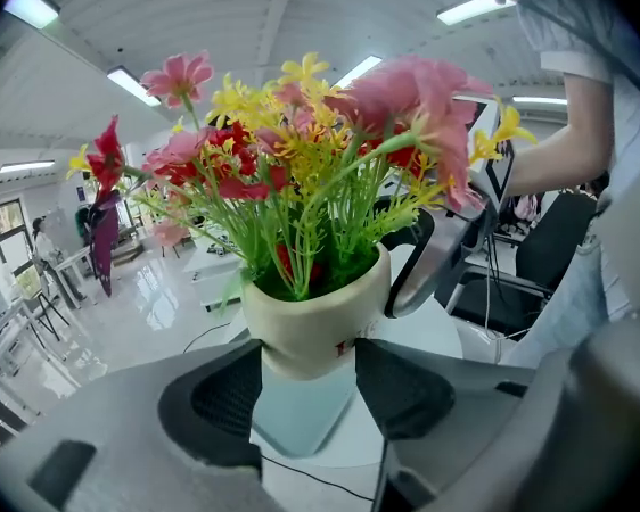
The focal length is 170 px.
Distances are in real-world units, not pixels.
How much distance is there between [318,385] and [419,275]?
23.4 centimetres

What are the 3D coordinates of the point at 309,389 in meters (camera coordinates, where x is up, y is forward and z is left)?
(-0.209, 0.228, 0.015)

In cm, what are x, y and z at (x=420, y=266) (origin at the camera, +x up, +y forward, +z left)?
(-0.8, 11.6, -7.3)

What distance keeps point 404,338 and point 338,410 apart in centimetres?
18.3

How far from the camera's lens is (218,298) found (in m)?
1.28

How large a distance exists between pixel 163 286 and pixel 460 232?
2.69 metres

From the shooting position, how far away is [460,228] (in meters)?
0.11

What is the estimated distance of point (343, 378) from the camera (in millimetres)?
238

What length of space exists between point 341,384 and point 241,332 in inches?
8.58

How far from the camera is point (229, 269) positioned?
4.225 ft

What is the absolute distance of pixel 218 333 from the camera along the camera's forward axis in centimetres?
109.1

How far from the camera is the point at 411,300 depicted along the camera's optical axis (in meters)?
0.12

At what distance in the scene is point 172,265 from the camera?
2.20m

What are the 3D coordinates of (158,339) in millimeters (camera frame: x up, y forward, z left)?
(-700, 1008, 1329)

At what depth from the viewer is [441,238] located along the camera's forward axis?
11.3 centimetres

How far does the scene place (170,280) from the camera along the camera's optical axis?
1.82 meters
